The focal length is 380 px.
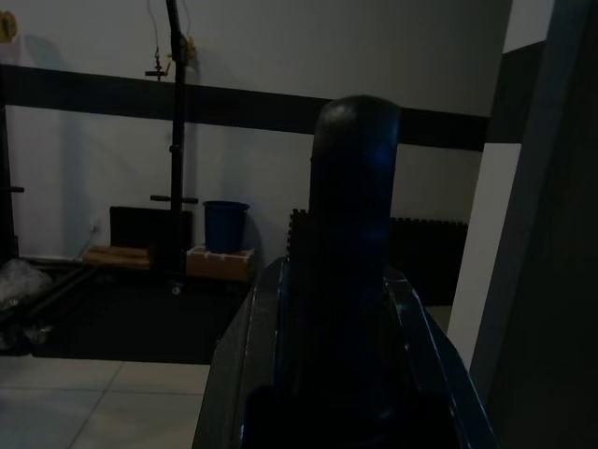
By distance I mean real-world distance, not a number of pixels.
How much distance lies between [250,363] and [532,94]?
0.867m

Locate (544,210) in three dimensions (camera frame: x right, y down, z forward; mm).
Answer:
(515, -37, 783)

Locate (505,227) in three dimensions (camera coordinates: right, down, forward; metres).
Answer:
(0.450, 0.001, 0.814)

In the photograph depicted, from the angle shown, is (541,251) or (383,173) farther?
(541,251)

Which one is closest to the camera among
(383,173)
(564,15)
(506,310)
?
(383,173)

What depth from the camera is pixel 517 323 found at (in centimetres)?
84.0

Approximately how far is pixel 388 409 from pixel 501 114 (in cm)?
91.0

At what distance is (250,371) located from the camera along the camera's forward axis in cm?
6.4

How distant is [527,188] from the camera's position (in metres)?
0.790

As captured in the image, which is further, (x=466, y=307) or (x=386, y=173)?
(x=466, y=307)

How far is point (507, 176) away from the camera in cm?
79.9

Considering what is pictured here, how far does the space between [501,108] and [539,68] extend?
11.2 cm

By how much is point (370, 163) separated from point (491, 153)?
0.907m

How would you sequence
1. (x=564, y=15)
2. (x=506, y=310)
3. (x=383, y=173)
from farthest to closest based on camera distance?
(x=506, y=310) > (x=564, y=15) > (x=383, y=173)

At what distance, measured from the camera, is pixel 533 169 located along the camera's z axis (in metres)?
0.778

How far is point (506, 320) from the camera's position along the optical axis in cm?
86.8

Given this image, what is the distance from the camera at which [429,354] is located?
0.221ft

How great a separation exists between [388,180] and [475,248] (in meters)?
0.931

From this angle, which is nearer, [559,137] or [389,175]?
[389,175]

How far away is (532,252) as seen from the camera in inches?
31.88

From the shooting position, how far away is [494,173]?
0.843 metres

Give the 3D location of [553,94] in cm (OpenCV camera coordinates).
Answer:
(50.2, -26.5, 73.4)

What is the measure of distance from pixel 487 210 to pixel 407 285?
885mm
